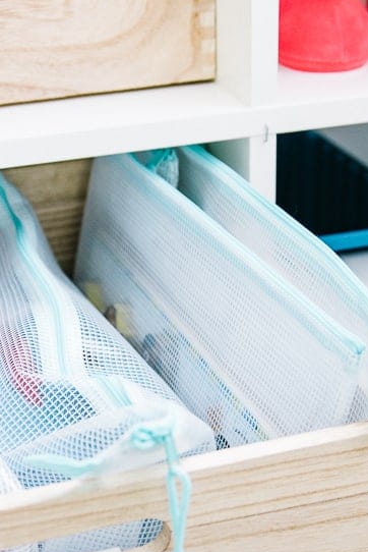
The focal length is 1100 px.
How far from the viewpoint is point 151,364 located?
0.72 m

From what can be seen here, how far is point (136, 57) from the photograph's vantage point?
0.73 m

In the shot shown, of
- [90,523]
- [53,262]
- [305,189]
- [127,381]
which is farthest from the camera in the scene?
[305,189]

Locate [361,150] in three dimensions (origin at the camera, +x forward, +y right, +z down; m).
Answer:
(1.23, 0.19, -0.14)

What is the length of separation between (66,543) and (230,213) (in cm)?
25

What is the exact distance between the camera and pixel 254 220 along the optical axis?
2.21 feet

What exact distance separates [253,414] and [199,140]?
7.3 inches

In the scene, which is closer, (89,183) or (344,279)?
(344,279)

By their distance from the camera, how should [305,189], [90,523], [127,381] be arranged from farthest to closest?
[305,189]
[127,381]
[90,523]

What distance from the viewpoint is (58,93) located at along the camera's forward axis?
73 cm

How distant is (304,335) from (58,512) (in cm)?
16

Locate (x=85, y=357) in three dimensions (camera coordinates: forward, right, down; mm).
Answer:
(633, -57, 47)

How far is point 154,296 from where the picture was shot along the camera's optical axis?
0.73 m

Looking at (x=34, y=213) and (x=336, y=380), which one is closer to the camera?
(x=336, y=380)

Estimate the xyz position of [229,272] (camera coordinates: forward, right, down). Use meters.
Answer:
(0.63, 0.03, 0.00)

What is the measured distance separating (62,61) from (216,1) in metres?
0.11

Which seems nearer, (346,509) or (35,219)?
(346,509)

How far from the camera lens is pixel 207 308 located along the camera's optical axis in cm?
66

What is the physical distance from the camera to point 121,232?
78cm

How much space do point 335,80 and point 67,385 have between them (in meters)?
0.31

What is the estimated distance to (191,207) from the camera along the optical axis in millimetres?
681

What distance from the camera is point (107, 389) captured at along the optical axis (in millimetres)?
579

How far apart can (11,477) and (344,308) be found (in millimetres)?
194
